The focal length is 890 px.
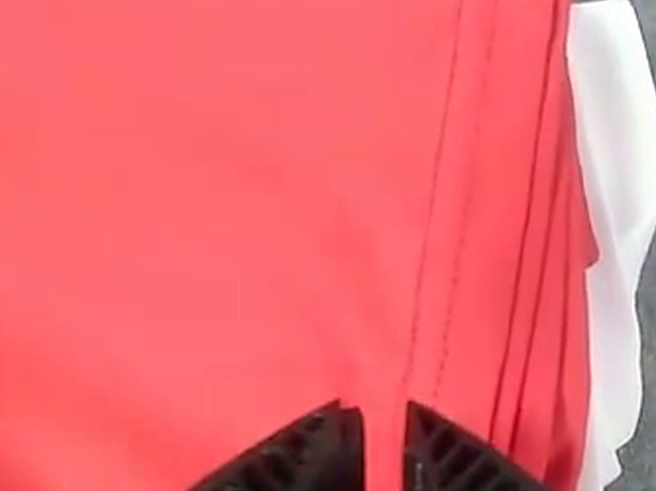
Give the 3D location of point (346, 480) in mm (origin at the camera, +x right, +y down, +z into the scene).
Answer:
(2, 33, 122)

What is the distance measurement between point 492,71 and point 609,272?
0.052m

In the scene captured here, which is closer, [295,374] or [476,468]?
[476,468]

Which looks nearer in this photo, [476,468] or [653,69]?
[476,468]

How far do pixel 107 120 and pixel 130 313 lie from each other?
0.040 metres

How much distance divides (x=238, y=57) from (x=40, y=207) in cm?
5.0

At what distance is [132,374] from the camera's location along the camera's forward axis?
0.177 m

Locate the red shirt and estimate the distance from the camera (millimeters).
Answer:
(132, 244), 185 millimeters

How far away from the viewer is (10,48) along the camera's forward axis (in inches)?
7.57

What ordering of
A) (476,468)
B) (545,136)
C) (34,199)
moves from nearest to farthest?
(476,468) < (545,136) < (34,199)

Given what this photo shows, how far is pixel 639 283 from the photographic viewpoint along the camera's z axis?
0.214 meters

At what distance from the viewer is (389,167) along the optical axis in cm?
17.7

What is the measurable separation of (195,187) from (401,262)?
4.6 centimetres

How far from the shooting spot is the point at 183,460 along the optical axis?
173 millimetres

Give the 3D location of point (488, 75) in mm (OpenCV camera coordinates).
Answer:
(31, -33, 172)

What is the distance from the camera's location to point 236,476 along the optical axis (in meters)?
0.112

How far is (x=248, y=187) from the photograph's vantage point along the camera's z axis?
183 millimetres

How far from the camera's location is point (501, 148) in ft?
0.556
